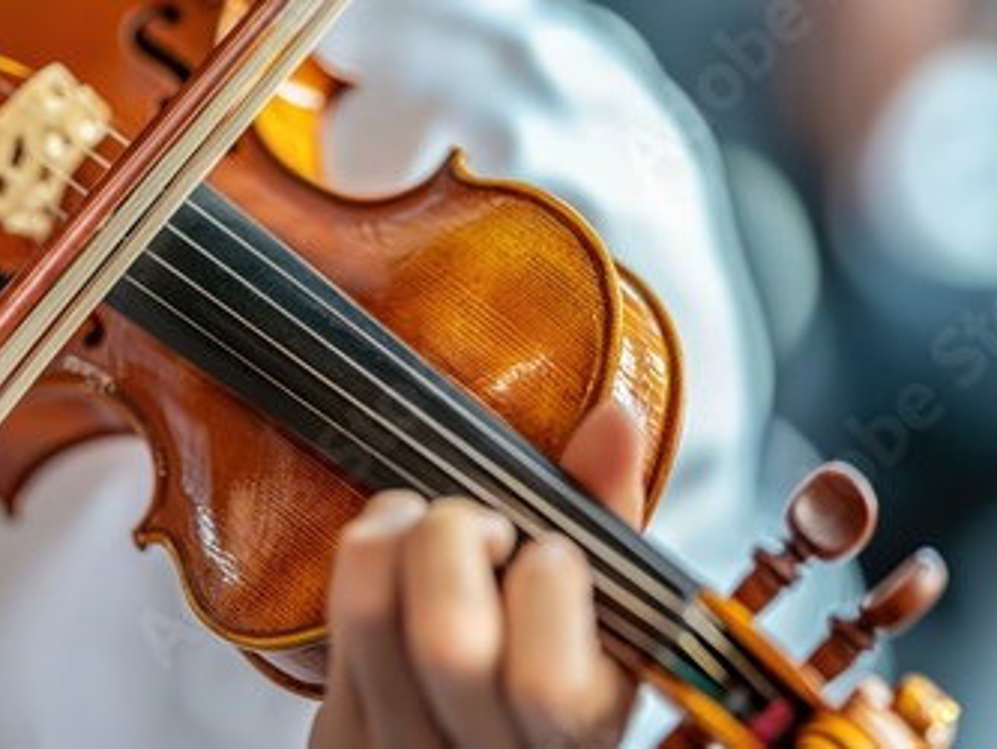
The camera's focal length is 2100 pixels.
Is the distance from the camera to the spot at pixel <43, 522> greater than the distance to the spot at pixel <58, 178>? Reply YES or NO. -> YES
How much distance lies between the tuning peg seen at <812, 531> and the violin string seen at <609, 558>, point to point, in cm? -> About 6.6 centimetres.
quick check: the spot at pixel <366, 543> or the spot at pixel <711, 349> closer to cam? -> The spot at pixel <366, 543> is in front.
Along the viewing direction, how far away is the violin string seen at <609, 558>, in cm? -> Around 59.4 centimetres.
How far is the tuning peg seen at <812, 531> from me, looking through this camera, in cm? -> Estimated at 61.5 centimetres.
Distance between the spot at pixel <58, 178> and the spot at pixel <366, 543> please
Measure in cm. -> Straight line: 20.9 centimetres.
